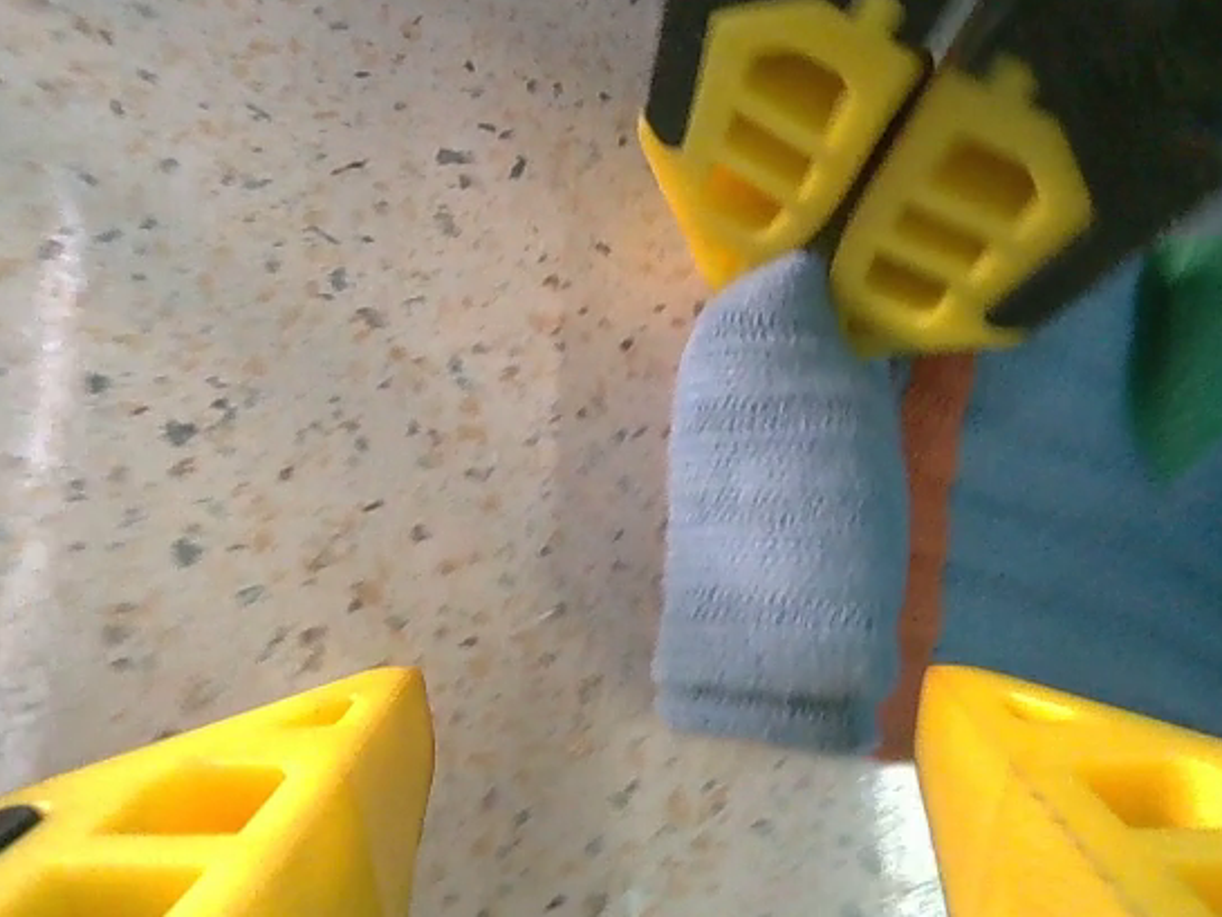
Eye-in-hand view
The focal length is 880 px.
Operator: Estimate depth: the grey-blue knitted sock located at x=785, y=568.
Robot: It's roughly 10.7 cm from the lens.
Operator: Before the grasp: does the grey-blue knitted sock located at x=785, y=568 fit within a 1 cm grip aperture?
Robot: no
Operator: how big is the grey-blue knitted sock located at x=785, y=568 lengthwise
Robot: around 6.0 cm
